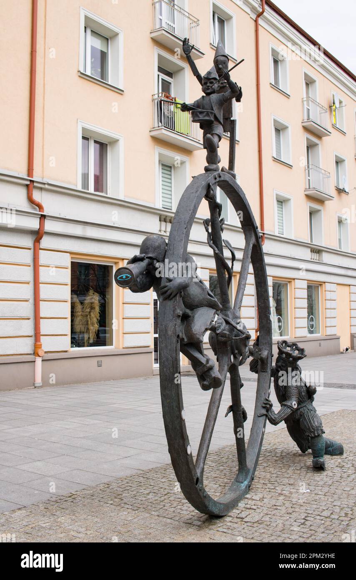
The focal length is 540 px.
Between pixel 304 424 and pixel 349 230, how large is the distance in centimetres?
2202

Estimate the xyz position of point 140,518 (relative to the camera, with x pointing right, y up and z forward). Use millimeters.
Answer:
(-250, -1530, 3627)

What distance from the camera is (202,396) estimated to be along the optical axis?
1038 cm

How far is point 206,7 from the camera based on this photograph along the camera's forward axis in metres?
16.7

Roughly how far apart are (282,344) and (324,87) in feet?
70.2

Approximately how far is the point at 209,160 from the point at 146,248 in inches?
44.3

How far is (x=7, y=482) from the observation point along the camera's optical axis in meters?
4.53

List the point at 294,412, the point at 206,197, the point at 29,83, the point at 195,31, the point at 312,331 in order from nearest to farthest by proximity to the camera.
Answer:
the point at 206,197, the point at 294,412, the point at 29,83, the point at 195,31, the point at 312,331

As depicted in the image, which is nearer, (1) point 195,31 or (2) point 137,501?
(2) point 137,501

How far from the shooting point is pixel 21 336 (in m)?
10.7

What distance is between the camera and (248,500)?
4023 mm

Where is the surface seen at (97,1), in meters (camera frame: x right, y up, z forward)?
(-1.93, 6.89, 12.95)

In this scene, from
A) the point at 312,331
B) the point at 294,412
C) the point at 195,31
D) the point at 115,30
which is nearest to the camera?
the point at 294,412

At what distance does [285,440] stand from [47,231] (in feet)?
23.0

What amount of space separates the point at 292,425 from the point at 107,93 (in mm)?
10379

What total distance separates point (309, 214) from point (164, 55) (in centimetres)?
1042

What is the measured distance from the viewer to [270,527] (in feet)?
11.3

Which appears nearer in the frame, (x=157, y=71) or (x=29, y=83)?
(x=29, y=83)

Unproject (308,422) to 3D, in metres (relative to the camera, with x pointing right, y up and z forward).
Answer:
(1.21, -1.22, 5.02)

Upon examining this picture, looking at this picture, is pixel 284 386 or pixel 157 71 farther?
pixel 157 71

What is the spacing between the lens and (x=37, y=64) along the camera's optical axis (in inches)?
449

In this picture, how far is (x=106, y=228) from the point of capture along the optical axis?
41.2 ft
